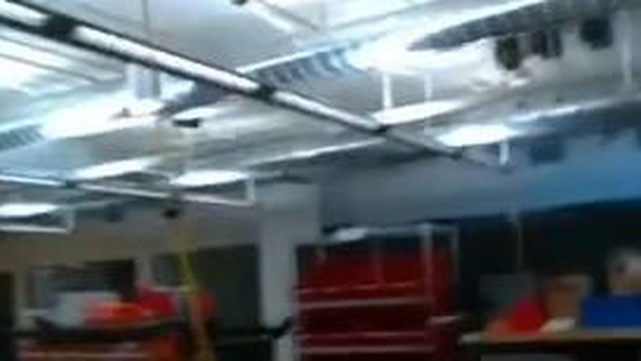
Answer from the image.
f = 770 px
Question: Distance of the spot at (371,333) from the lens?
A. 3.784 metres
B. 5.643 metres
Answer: B.

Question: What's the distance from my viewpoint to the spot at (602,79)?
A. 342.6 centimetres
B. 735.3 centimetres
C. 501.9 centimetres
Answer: C.

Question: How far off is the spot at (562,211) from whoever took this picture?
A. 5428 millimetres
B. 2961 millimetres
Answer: A.

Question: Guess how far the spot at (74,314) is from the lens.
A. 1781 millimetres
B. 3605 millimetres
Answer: B.

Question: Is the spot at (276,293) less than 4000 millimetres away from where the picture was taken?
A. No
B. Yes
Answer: A.

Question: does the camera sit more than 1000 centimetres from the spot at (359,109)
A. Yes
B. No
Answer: B.

